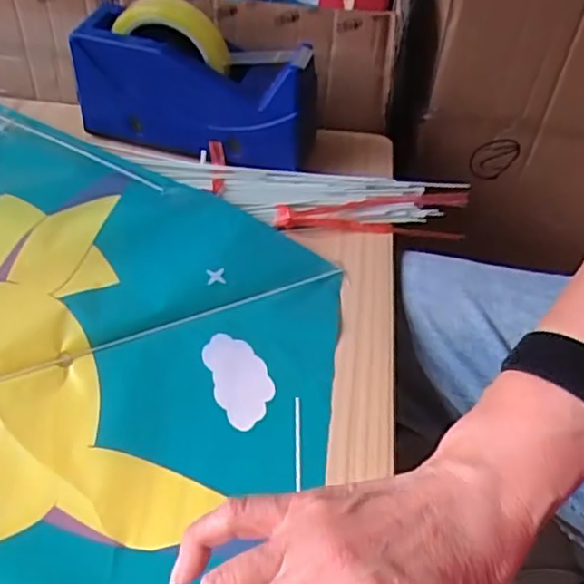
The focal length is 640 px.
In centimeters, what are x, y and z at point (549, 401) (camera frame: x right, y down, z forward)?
(10.3, 4.4, 25.8)

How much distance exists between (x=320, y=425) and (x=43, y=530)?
172 millimetres

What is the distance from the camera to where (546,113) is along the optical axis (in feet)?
2.016

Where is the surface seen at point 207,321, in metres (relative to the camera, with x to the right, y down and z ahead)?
(-0.060, 0.021, 0.450)

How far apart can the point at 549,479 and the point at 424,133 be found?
463 mm

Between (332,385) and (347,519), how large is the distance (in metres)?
0.181

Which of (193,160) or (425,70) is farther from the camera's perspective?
(425,70)

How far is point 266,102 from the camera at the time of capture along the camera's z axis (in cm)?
51.4

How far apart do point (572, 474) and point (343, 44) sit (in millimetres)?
439

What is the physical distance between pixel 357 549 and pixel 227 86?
0.401 metres

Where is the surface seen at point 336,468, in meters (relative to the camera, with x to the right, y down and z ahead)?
(0.027, 0.106, 0.387)

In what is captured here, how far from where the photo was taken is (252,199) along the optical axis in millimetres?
528

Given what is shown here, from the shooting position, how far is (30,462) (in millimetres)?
376

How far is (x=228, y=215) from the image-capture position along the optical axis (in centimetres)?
50.7

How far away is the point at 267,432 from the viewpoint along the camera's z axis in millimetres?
403

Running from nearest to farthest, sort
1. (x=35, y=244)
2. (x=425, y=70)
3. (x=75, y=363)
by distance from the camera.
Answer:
1. (x=75, y=363)
2. (x=35, y=244)
3. (x=425, y=70)

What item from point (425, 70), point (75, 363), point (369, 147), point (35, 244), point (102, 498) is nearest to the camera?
point (102, 498)

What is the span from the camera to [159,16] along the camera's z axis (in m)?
0.512

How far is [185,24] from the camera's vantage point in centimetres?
51.4

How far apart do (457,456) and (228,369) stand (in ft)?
0.649

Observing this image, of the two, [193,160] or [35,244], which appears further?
[193,160]

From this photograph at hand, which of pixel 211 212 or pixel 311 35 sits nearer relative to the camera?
pixel 211 212

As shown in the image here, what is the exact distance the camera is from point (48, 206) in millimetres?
511
